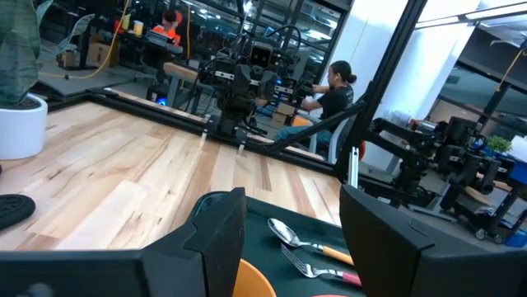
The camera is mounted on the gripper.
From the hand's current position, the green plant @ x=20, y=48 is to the left.
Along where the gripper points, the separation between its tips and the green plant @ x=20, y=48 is 0.252 m.
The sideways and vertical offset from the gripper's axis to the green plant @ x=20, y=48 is 0.313 m left and 0.063 m up.
